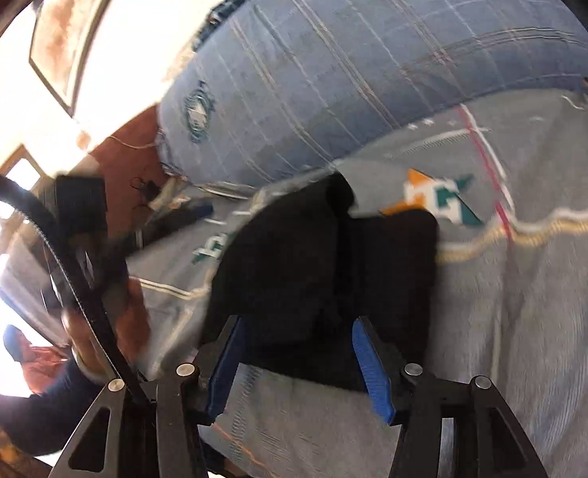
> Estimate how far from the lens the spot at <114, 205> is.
65.6 centimeters
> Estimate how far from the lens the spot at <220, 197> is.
63.8 centimeters
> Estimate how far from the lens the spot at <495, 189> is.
16.9 centimeters
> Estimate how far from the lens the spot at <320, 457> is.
12.3 centimeters
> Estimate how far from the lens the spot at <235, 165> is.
59.0 centimeters
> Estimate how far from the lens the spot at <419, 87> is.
32.3 centimeters
